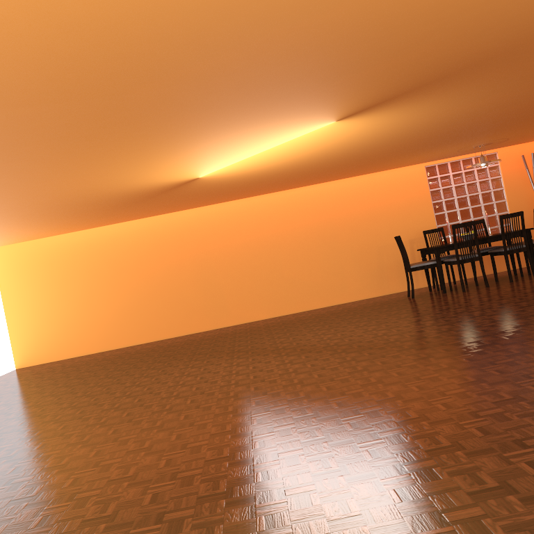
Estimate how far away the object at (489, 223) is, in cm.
782.6
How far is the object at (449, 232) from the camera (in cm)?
773.2
